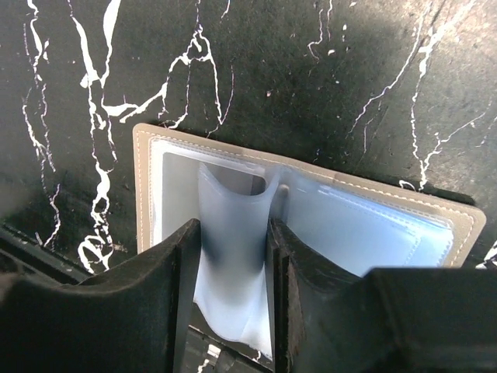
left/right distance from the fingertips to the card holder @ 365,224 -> It's 6.0cm right.
